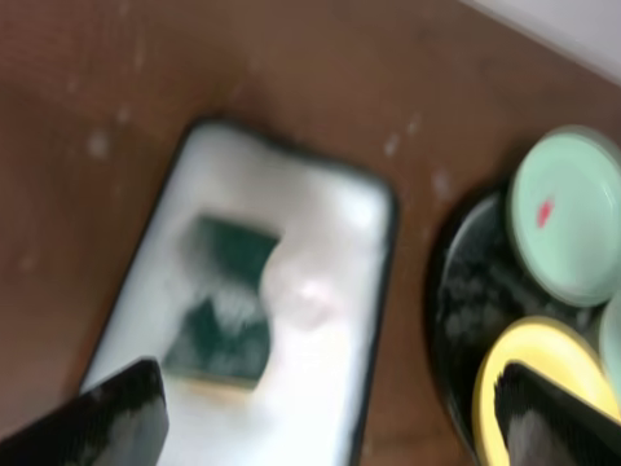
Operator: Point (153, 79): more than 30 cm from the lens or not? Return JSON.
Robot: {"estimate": true}
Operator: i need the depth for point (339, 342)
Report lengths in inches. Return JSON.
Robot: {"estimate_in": 12.6}
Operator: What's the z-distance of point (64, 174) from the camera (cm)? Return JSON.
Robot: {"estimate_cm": 32.2}
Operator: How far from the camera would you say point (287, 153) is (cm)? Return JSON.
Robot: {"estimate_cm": 34.4}
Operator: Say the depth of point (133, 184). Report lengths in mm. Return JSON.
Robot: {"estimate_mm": 336}
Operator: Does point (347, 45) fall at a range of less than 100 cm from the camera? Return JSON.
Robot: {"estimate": true}
